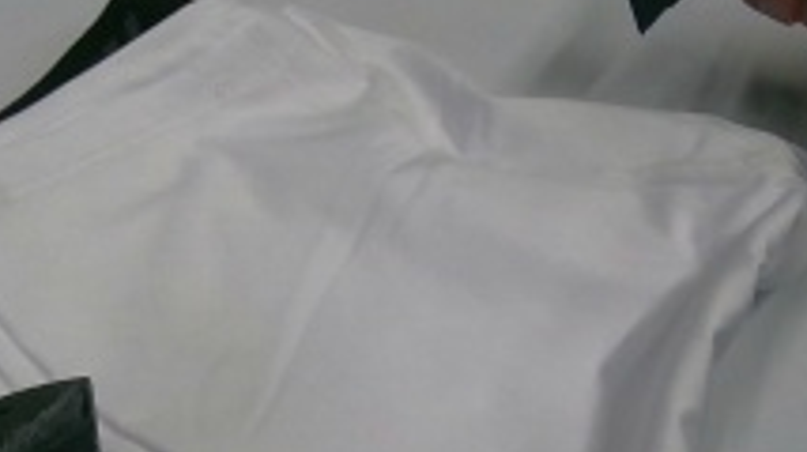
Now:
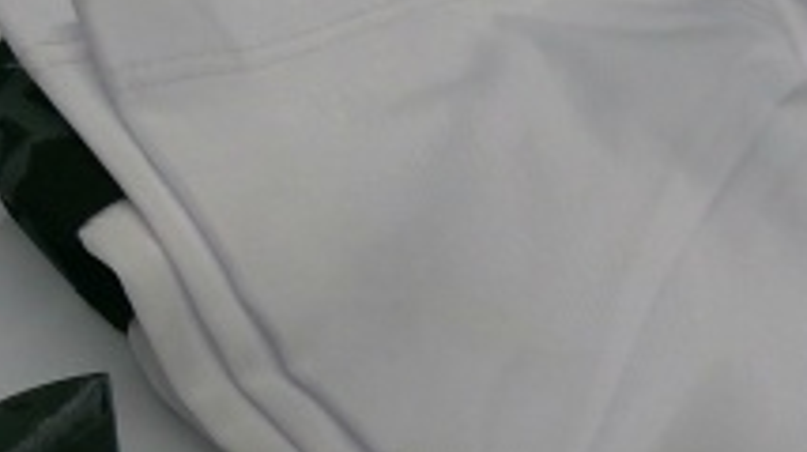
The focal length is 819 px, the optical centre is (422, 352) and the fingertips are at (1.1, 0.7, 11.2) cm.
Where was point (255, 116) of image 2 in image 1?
[23, 232]
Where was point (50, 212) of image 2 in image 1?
out of view
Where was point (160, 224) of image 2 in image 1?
out of view
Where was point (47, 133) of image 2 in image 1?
out of view
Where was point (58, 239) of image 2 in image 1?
out of view
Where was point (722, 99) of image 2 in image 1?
[358, 174]
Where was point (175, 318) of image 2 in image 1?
out of view
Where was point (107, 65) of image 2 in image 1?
out of view
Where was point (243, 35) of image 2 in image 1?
[6, 180]
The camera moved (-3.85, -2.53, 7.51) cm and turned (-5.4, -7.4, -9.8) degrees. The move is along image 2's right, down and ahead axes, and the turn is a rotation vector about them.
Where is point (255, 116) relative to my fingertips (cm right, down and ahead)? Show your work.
Match in image 1: (23, 232)
Lens distortion: small
Without the rotation = (23, 232) rotated by (5.4, 7.4, 9.8) degrees = (171, 104)
Parallax in x = 171 - 255 = -84 px
Pixels from centre = 171 - 422 = -251 px
Depth = (focal length · move right - pixels from centre · move ahead) / parallax = (819 · (-3.85) - (-251) · 7.51) / (-84) = (-3153.15 - (-1885.01)) / (-84) = -1268.14 / (-84) = 15.1 cm
Right of the camera = (x - centre x) · depth / focal length = (255 - 422) · 15.1 / 819 = -3.1 cm
Down from the camera = (y - centre y) · depth / focal length = (116 - 352) · 15.1 / 819 = -4.4 cm
Offset = (right, down, depth) - fingertips = (-3.1, -4.4, 15.1) - (1.1, 0.7, 11.2) = (-4.2, -5.1, 3.9) cm
Between the fingers? no
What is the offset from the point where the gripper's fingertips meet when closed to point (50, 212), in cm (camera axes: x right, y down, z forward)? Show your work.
Match in image 1: out of view, so can't triangulate
Depth ≈ 12.0 cm
Right of the camera = (x - centre x) · depth / focal length = (50 - 422) · 12.0 / 819 = -5.5 cm
Down from the camera = (y - centre y) · depth / focal length = (212 - 352) · 12.0 / 819 = -2.1 cm
Offset = (right, down, depth) - fingertips = (-5.5, -2.1, 12.0) - (1.1, 0.7, 11.2) = (-6.6, -2.8, 0.8) cm
Between the fingers? no
